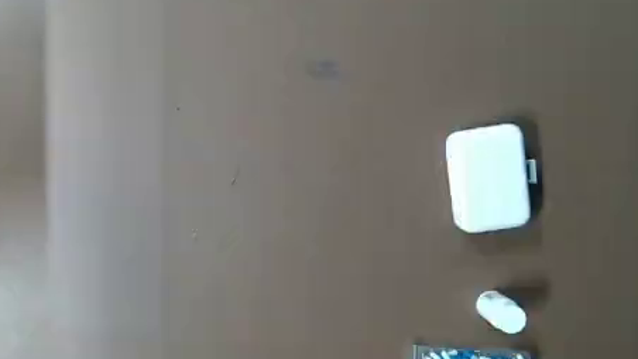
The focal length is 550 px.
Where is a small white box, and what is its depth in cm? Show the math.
Pixel: (484, 157)
Opposite edges: (482, 127), (495, 230)
Apparent size = sqrt((495 - 482)**2 + (230 - 127)**2) = 104 px
Actual size ~ 10.8 cm
Distance = focal length * actual size / apparent size = 550 * 10.8 / 104 = 57.1 cm
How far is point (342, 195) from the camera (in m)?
0.606
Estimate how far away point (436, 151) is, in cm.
59.8
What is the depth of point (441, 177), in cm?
60.1
